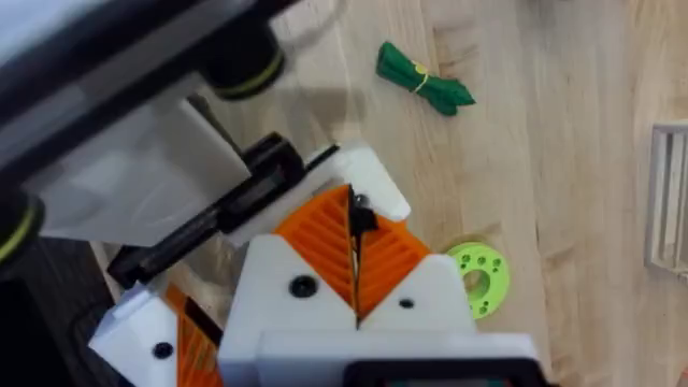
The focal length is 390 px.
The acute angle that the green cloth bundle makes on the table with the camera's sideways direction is 28°.
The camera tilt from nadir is 17°.
